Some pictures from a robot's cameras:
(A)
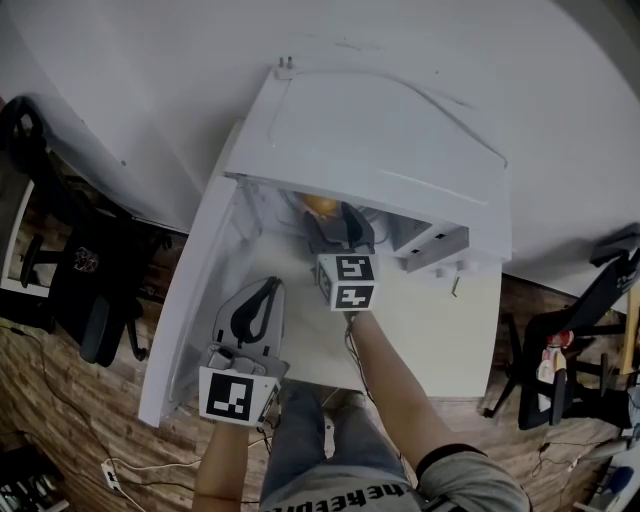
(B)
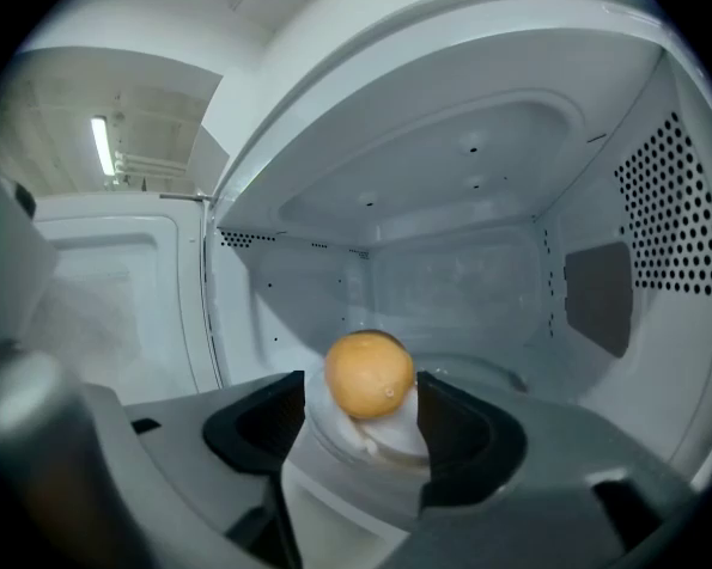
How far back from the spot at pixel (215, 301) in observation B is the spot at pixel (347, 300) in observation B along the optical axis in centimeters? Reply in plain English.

17.2 cm behind.

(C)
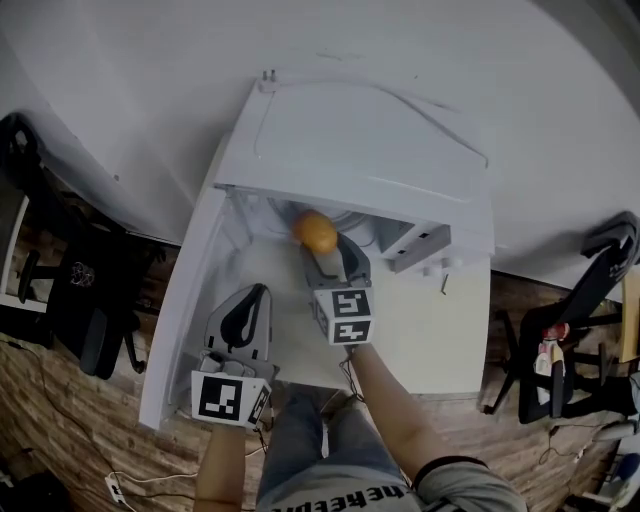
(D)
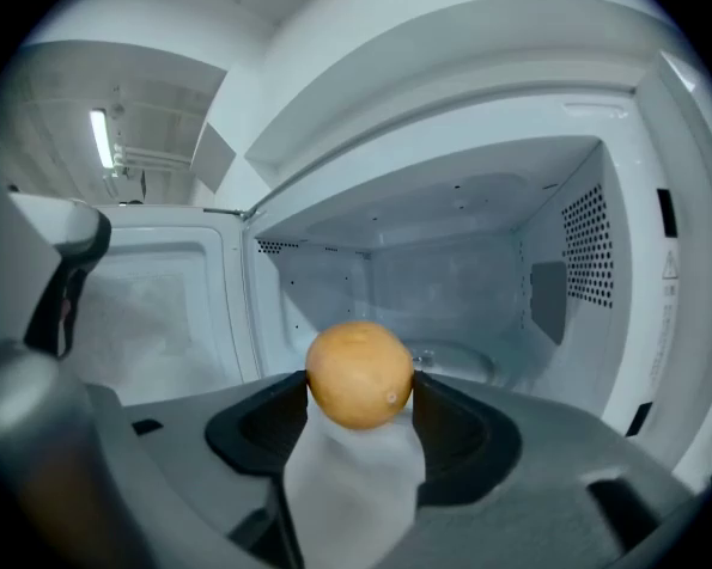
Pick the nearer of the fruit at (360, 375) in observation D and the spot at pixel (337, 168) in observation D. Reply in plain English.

The fruit at (360, 375) in observation D is closer.

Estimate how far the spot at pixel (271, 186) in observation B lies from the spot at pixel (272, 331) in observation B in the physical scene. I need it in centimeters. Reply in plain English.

They're about 15.5 cm apart.

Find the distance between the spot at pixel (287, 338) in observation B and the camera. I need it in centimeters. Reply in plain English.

Depth: 21.2 cm.

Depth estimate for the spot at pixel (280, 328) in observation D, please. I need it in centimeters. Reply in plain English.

About 21.7 cm.

